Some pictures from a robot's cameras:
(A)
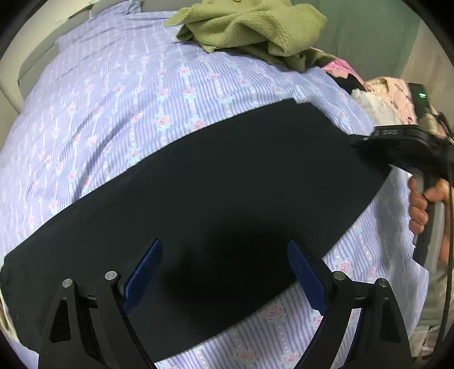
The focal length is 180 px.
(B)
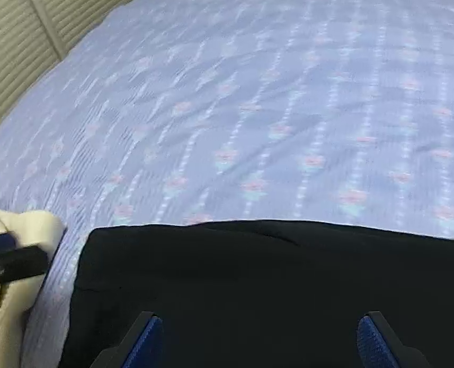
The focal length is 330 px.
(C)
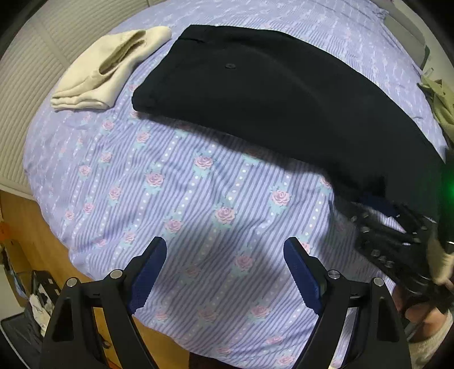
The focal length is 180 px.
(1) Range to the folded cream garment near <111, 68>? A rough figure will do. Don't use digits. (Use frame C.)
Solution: two hundred twenty-one millimetres
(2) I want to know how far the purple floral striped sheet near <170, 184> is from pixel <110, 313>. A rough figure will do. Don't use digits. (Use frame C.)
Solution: one hundred seventy-three millimetres
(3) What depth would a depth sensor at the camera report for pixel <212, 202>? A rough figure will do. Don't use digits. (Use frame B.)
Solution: three hundred forty-two millimetres
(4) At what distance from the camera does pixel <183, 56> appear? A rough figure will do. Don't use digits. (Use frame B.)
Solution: five hundred sixty-two millimetres
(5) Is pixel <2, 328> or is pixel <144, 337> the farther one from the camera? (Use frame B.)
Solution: pixel <2, 328>
